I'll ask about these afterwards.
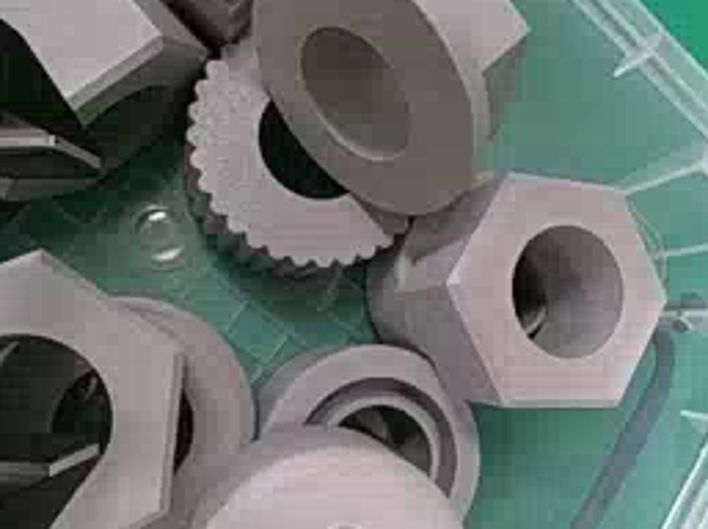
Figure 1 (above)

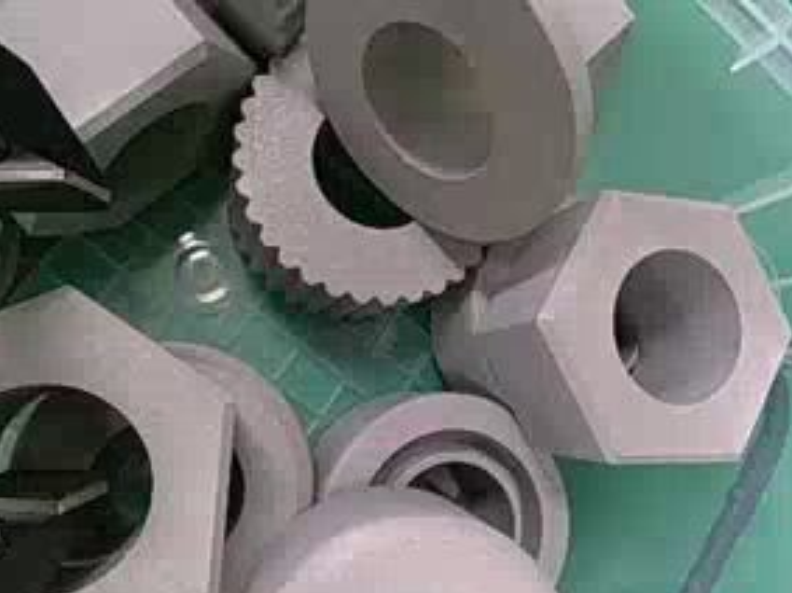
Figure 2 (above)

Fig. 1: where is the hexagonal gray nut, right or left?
right
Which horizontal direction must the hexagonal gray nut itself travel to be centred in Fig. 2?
left
